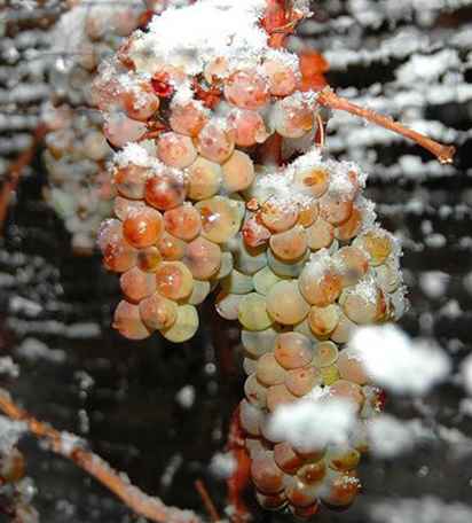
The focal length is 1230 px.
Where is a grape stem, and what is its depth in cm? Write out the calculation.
Pixel: (387, 124)
Opposite edges: (320, 93), (453, 156)
Span in the image = √((453 − 320)² + (156 − 93)²) = 147 px
Real span ≈ 4.6 cm
Distance = focal length × real span / span in the image = 1230 × 4.6 / 147 = 38.5 cm
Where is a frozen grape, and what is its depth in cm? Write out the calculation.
Pixel: (286, 303)
Opposite edges: (275, 283), (298, 322)
Span in the image = √((298 − 275)² + (322 − 283)²) = 45 px
Real span ≈ 1.4 cm
Distance = focal length × real span / span in the image = 1230 × 1.4 / 45 = 38.3 cm
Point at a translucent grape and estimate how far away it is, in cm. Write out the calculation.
Pixel: (219, 218)
Opposite edges: (212, 198), (226, 241)
Span in the image = √((226 − 212)² + (241 − 198)²) = 45 px
Real span ≈ 1.4 cm
Distance = focal length × real span / span in the image = 1230 × 1.4 / 45 = 38.3 cm
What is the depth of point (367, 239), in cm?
40.1
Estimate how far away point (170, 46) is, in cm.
37.2
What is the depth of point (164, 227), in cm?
37.9
